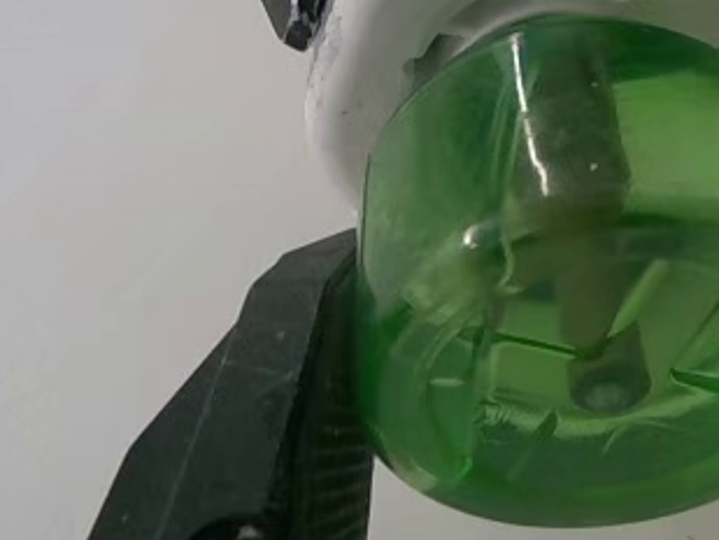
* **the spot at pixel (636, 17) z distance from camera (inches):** 4
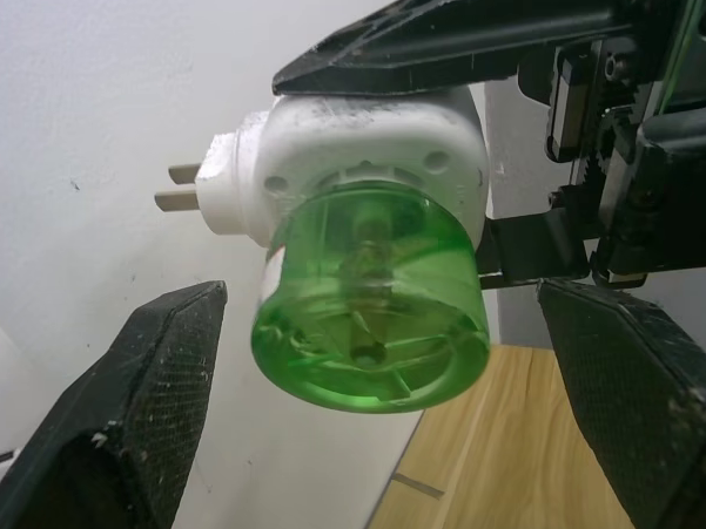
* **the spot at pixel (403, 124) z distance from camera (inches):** 3
